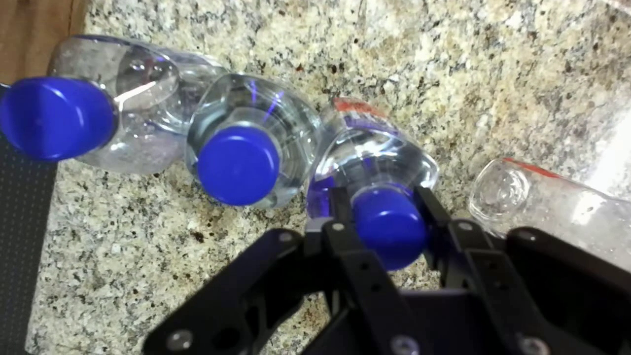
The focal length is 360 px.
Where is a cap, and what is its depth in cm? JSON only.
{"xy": [389, 229], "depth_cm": 14.0}
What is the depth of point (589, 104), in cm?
31.5
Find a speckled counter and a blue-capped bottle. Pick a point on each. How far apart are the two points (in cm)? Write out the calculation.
Speckled counter: pixel (142, 256), depth ≈ 33.6 cm
Blue-capped bottle: pixel (377, 152), depth ≈ 17.1 cm
Difference in the image plane ≈ 20.9 cm
Depth difference = 33.6 - 17.1 = 16.5 cm
Distance = sqrt(difference in the image plane^2 + depth difference^2) = sqrt(20.9^2 + 16.5^2) = 26.6 cm
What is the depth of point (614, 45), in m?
0.30
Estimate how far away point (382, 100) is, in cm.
30.6
